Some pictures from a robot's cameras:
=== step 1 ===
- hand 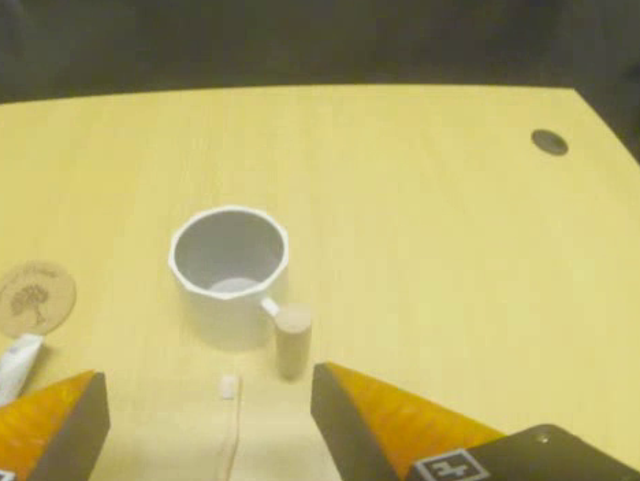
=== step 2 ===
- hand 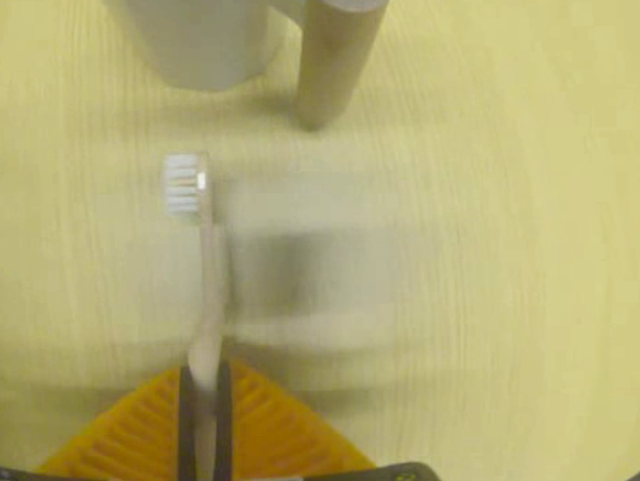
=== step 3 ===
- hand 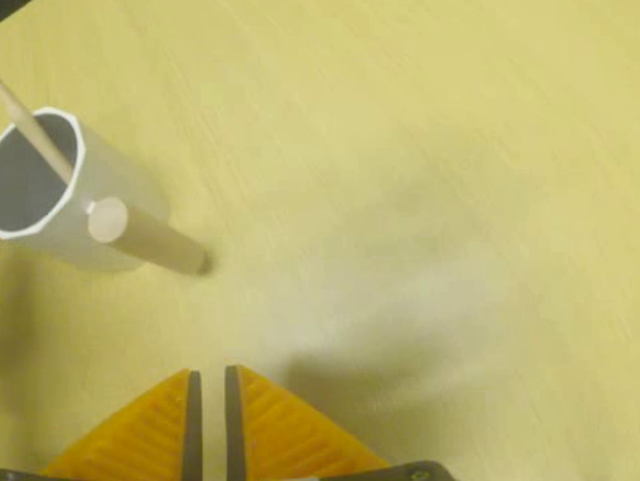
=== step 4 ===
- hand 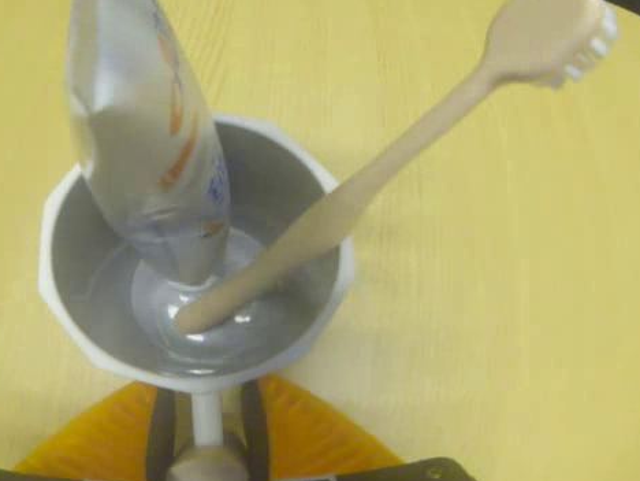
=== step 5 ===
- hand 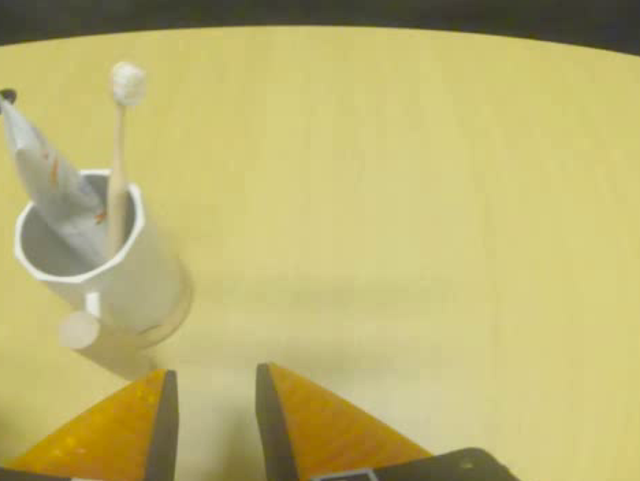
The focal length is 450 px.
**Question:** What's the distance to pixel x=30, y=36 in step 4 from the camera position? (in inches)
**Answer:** About 9.9 in

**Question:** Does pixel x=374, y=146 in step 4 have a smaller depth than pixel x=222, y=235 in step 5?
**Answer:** Yep

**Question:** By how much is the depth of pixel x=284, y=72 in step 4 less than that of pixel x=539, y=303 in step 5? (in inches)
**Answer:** 2.3 in

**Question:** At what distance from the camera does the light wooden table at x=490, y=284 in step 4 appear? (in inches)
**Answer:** About 8.6 in

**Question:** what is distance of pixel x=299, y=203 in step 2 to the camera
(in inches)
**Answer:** About 7.5 in

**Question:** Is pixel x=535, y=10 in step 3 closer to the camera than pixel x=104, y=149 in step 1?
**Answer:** Yep

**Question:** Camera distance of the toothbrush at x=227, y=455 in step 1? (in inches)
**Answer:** About 10.2 in

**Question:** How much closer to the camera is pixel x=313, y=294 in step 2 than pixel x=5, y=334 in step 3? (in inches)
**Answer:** 3.1 in

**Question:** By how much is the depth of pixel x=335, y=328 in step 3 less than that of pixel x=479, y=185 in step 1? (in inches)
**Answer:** 8.0 in

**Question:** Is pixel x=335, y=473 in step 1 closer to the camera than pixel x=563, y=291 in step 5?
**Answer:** Yep

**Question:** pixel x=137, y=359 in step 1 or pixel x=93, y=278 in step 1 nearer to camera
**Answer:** Pixel x=137, y=359 in step 1

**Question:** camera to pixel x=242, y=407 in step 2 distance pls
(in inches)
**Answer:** About 4.8 in

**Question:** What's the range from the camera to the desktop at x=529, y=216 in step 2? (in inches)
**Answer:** About 8.0 in

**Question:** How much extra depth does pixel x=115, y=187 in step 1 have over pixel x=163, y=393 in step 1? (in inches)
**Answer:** About 5.6 in

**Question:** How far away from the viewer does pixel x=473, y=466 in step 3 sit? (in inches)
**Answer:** About 8.3 in

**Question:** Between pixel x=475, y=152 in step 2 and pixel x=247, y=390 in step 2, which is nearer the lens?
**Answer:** Pixel x=247, y=390 in step 2

